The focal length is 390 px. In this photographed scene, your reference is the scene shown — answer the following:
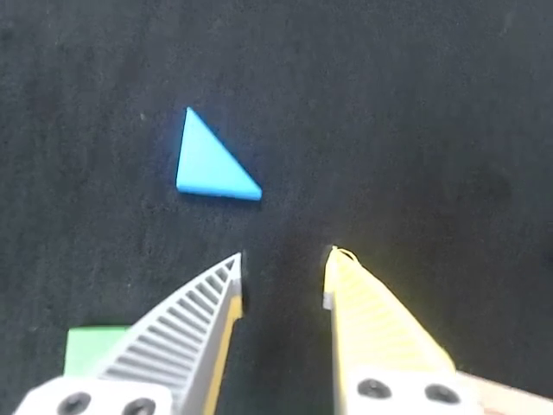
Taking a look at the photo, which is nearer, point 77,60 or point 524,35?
point 77,60

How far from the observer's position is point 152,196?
0.529 ft

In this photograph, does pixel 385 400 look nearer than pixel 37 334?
Yes

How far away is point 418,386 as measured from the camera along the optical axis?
0.242 feet

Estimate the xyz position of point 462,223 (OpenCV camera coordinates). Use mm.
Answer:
(87, 9, 176)

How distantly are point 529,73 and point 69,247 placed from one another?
0.755ft

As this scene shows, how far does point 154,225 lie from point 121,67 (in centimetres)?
7.3

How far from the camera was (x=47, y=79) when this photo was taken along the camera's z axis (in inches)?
6.61

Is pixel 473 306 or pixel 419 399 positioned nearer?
pixel 419 399

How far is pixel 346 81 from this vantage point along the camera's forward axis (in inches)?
7.32

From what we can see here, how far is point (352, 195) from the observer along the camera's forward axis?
173mm

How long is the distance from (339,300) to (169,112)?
110 millimetres

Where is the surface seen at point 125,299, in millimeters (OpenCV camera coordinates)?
(-54, 37, 151)

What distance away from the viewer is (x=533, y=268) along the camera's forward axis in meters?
0.175

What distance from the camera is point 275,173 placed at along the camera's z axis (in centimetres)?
17.1

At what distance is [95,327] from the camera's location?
0.147 metres

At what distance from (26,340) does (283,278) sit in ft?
0.321

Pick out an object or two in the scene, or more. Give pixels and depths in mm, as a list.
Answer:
- light blue triangle (212, 165): 158 mm
